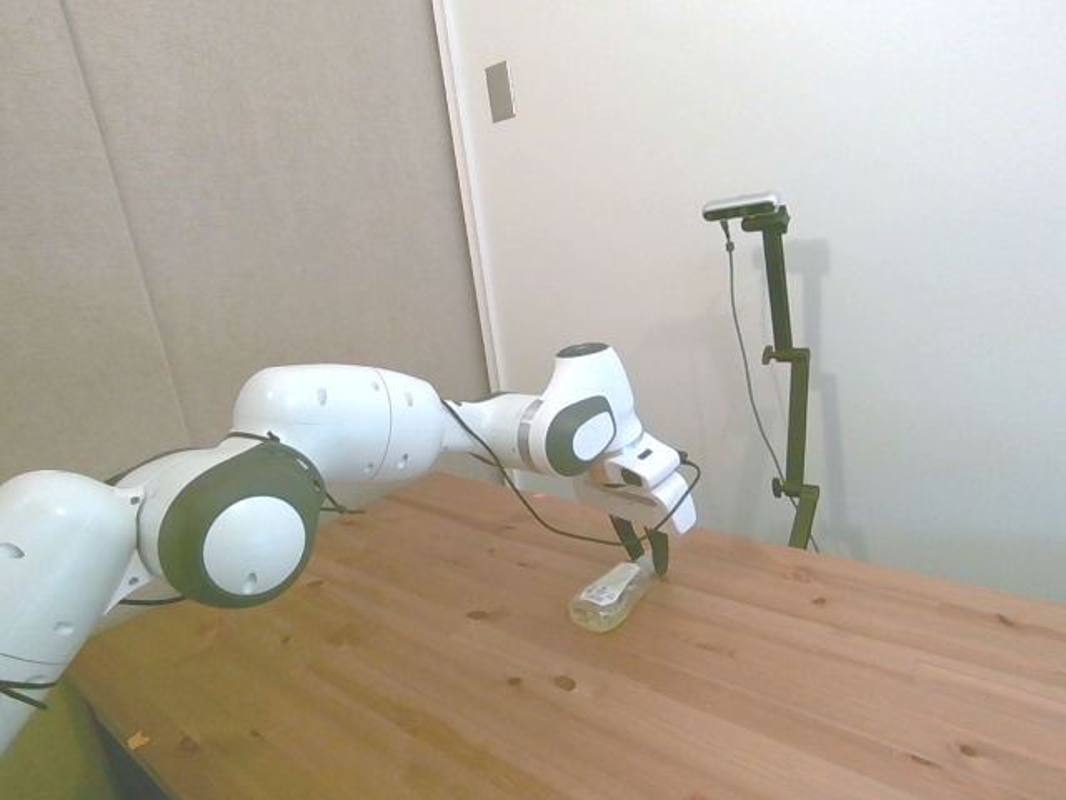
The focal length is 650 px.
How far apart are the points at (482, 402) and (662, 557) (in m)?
0.325
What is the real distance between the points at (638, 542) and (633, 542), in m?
0.010
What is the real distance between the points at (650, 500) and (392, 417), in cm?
39.0
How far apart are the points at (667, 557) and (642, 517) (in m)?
0.083
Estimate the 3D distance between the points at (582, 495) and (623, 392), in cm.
21.7
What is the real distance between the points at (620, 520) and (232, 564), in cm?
58.5
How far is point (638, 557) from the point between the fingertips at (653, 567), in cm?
2.6
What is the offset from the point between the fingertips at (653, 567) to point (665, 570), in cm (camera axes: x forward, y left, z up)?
-3.1, -1.0, 0.3
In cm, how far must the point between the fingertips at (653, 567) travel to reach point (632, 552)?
3.7
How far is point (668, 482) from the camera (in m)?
0.804
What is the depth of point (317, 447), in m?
0.531
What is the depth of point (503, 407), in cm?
80.1
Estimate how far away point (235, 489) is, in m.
0.446
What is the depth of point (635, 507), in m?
0.858
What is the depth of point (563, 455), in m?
0.733
